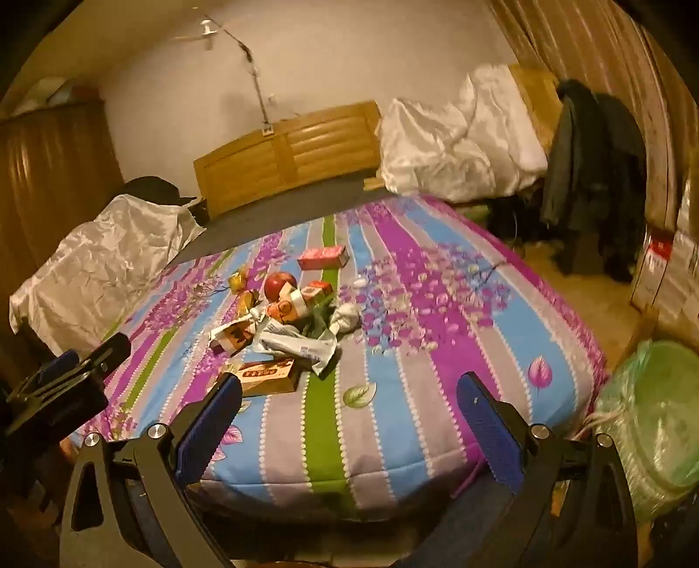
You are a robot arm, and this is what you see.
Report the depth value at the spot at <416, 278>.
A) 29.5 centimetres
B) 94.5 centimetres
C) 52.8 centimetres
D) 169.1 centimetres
C
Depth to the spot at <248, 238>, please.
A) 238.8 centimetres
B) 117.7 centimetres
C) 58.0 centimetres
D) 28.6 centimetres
B
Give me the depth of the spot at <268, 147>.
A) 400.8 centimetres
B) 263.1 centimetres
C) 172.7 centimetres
C
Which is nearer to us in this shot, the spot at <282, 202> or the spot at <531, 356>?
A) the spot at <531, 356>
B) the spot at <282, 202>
A
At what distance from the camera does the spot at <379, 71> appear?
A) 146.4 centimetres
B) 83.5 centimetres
A
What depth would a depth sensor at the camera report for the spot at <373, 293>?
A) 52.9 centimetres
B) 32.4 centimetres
A
